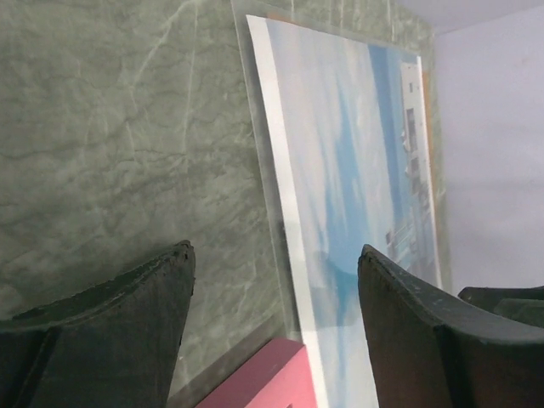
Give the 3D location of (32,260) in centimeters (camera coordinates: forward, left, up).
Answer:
(11.1, 7.0, -1.7)

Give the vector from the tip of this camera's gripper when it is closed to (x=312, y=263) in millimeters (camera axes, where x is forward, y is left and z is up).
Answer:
(73, -23, -18)

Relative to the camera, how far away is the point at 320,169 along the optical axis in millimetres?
232

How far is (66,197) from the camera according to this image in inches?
4.66

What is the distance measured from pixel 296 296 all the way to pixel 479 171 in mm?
436

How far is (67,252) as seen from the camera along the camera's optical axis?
0.118 metres

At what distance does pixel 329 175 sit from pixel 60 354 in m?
0.197

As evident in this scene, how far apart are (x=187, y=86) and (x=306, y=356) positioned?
14.1 centimetres

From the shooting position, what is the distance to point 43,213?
11.3 centimetres

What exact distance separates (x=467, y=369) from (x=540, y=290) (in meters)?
0.350

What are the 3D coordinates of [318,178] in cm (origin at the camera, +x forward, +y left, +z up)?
(23.1, -3.0, 1.6)

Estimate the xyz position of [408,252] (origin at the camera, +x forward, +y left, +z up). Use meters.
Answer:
(0.360, -0.137, -0.048)

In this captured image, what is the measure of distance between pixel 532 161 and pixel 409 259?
26.9 cm

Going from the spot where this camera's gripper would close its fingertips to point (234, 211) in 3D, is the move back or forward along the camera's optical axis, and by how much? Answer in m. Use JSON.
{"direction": "forward", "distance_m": 0.027}

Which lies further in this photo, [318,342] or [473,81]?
[473,81]

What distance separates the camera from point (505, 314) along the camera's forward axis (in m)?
0.246

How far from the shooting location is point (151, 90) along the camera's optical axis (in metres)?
0.143

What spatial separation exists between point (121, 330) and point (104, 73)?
0.089 m

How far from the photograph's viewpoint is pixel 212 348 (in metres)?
0.163

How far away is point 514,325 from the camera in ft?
0.227

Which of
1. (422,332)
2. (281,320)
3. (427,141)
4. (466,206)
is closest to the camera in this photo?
(422,332)

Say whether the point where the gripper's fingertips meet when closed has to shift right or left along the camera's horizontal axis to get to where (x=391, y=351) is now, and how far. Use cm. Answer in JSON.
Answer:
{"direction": "right", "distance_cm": 3.0}

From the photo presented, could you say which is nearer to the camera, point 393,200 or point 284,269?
point 284,269

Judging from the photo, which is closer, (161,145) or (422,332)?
(422,332)

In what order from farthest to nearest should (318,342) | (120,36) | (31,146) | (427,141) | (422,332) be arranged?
(427,141), (318,342), (120,36), (31,146), (422,332)

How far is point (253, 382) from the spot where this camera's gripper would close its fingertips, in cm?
6.3

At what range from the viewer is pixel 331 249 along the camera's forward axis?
24.0 centimetres
